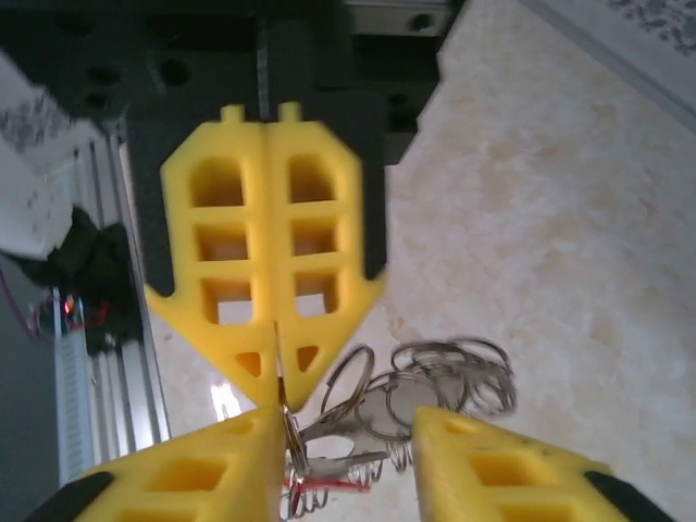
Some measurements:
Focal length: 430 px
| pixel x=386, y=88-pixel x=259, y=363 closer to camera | pixel x=259, y=363 |
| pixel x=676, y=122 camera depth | 526 mm |
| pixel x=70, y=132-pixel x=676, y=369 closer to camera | pixel x=676, y=369 |
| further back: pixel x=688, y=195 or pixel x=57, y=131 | pixel x=57, y=131 |
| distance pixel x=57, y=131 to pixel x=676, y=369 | 907 mm |
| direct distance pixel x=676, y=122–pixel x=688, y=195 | 113 mm |
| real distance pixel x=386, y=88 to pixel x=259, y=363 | 81 mm |
